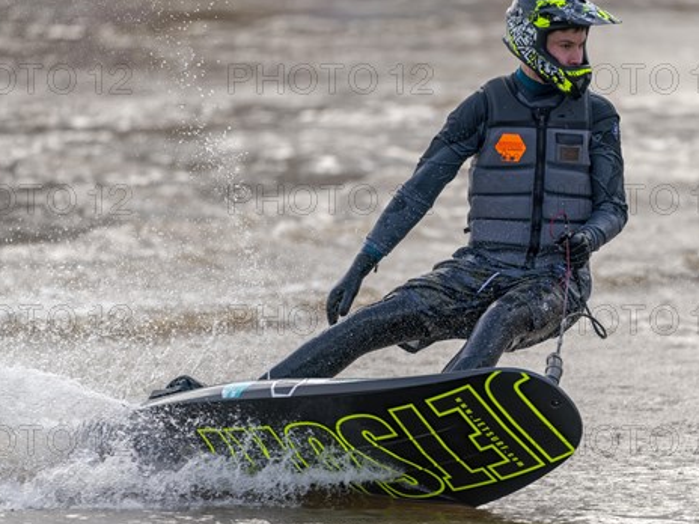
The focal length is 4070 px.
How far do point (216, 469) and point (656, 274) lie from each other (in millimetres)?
12308

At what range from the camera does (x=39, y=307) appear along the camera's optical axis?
24.9 m

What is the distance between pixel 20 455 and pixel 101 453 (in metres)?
0.83

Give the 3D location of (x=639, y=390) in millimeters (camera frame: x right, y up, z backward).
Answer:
(1486, -660, -20850)

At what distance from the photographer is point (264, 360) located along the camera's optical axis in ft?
72.2

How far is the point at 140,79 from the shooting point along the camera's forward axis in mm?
54614

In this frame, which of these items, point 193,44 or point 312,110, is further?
point 193,44

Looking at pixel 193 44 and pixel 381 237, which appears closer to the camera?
pixel 381 237

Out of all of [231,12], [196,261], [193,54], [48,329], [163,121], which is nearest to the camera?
[48,329]

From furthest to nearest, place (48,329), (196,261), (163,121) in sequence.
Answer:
(163,121), (196,261), (48,329)

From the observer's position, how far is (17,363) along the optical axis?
20417mm

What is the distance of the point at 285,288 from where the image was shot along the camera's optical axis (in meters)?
26.5

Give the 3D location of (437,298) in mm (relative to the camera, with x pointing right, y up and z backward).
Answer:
(351, -147, -16217)

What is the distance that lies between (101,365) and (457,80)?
32547 mm

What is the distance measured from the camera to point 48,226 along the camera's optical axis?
103 ft

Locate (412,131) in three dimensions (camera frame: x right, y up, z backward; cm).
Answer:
(67, 139, -4347)

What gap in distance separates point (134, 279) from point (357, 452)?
1129cm

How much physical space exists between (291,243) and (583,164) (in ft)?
45.1

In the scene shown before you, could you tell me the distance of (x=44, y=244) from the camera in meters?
29.5

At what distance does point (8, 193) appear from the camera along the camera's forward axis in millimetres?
35176

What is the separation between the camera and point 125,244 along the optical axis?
2956 centimetres

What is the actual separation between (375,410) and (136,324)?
884cm

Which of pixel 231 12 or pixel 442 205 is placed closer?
pixel 442 205
